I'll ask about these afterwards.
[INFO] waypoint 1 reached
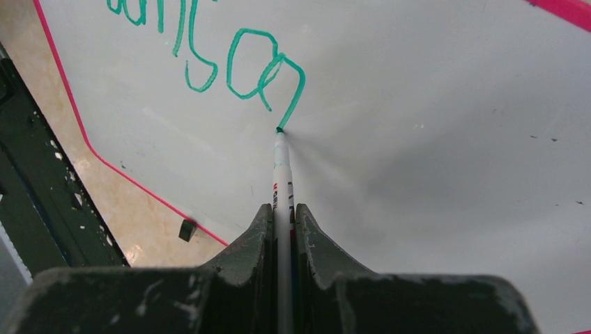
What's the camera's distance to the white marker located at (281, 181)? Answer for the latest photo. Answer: 6.0 in.
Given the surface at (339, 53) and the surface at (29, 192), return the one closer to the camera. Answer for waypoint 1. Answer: It's the surface at (339, 53).
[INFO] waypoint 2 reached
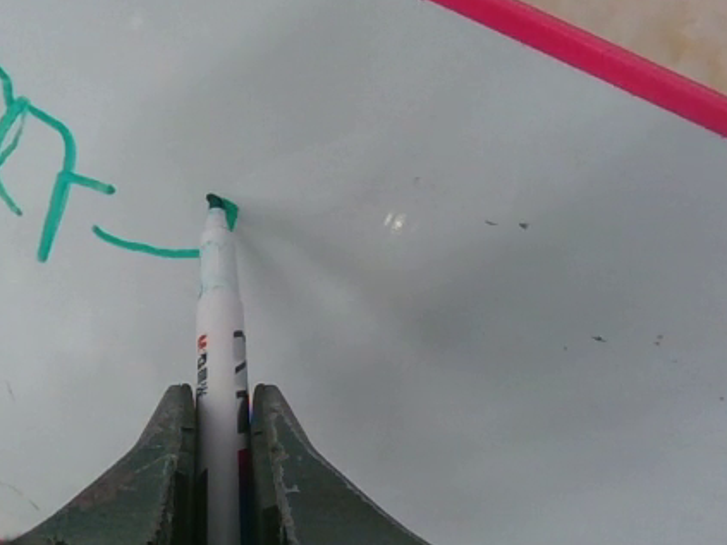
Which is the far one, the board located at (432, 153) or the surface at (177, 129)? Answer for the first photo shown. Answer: It's the surface at (177, 129).
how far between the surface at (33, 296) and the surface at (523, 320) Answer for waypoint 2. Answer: About 5.6 in.
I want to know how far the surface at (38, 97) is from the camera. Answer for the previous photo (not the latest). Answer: 15.0 in.
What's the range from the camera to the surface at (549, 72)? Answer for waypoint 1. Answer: Close to 4.3 in.
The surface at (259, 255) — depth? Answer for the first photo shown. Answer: 3.2 in from the camera.
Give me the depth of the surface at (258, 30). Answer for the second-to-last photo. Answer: I'd say 6.1 in.
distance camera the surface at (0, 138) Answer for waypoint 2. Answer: The surface at (0, 138) sits about 7.4 in away.
